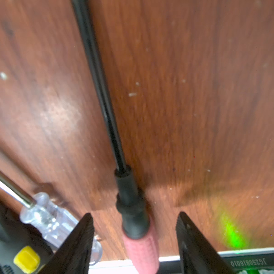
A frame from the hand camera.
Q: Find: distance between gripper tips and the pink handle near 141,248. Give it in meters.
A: 0.013
